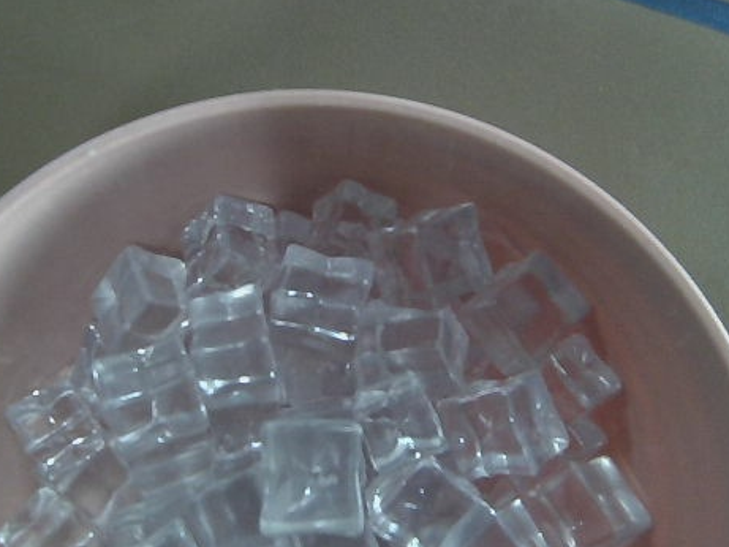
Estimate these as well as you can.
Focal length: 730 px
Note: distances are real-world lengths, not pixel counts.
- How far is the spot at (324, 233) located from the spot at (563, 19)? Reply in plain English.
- 122 mm or so.
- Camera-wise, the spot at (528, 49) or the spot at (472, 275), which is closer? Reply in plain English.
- The spot at (472, 275), it seems.
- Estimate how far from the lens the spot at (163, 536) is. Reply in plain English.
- Maybe 179 mm.
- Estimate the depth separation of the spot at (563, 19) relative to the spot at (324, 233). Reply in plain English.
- My estimate is 55 mm.
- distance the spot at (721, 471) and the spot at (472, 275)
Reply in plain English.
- I'd say 72 mm.
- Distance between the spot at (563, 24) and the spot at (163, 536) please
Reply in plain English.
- 204 mm or so.
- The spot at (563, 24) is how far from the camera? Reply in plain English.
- 252 mm, roughly.
